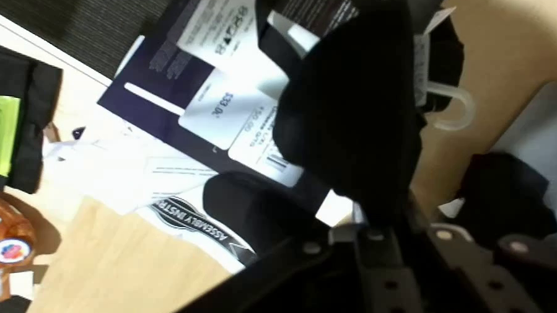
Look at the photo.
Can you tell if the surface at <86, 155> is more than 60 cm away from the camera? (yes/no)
no
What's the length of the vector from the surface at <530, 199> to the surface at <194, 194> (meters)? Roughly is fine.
roughly 0.35 m
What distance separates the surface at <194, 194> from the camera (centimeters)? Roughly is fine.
roughly 49 cm
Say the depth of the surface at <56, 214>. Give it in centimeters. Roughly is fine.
roughly 59 cm
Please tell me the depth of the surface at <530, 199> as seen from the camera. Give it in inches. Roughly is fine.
roughly 18 in
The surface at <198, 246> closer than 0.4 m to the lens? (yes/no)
no
